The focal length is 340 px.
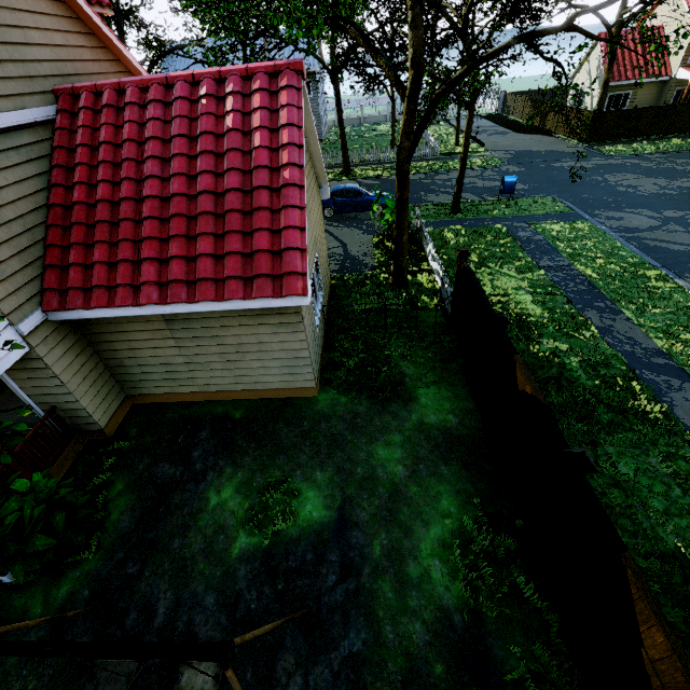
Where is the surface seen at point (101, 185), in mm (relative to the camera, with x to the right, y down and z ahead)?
(-4839, -3165, 6867)

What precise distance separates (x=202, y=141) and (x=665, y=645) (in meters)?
9.56

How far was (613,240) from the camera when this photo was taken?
1454 centimetres

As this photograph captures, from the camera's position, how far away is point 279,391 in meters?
8.81

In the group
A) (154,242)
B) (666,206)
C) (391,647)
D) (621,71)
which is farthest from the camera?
(621,71)

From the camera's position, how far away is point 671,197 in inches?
696

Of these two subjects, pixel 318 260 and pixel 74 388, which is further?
pixel 318 260

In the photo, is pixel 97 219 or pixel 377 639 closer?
pixel 377 639

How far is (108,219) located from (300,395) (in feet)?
18.2

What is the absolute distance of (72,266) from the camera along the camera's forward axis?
22.0 feet

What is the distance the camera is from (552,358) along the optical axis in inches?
361

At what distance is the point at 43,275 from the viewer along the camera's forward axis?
6836 mm

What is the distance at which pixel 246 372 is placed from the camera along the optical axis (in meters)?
8.37

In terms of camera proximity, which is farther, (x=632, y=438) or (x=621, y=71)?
(x=621, y=71)

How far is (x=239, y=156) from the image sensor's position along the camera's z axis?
675 centimetres

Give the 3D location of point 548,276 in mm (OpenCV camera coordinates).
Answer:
(7423, -2501, 12602)

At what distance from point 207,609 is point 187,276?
5691 mm

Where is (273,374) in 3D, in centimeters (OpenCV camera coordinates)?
(-175, 72, 841)

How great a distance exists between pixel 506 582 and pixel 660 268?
13156mm

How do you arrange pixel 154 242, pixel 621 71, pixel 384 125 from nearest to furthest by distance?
pixel 154 242 < pixel 621 71 < pixel 384 125

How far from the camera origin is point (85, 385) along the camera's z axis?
773 cm

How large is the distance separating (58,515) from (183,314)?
4069 mm

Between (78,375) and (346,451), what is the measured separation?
610 cm
